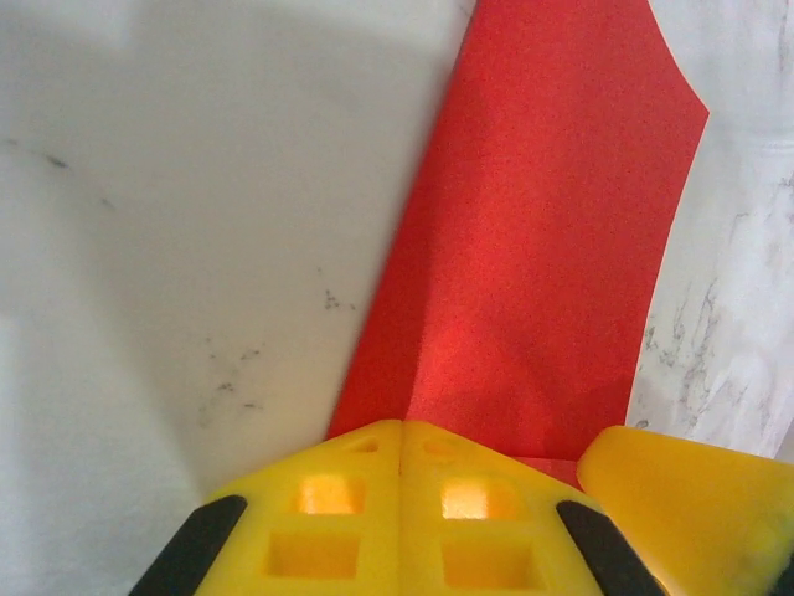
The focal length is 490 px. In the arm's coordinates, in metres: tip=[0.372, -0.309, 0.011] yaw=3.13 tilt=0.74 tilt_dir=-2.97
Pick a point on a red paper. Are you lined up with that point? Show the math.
Red paper: at (503, 335)
Where the gripper would land if lowered straight down: (400, 447)
Error right in the picture ≈ 0.026 m
Error up in the picture ≈ 0.016 m
Picture right, in the arm's axes = (cos(yaw), sin(yaw)) = (cos(3.13), sin(3.13)) = (-1.000, 0.012)
Picture up, in the arm's axes = (-sin(yaw), cos(yaw)) = (-0.012, -1.000)
Move = error right × picture right + error up × picture up = 0.026 × (-1.000, 0.012) + 0.016 × (-0.012, -1.000) = (-0.026, -0.016) m
New position = tip + move = (0.372, -0.309) + (-0.026, -0.016) = (0.346, -0.325) m
Distance to move = √((-0.026)² + (-0.016)²) = 0.031 m
Lined up (within 0.02 m)? 0.031 ≥ 0.02, so no
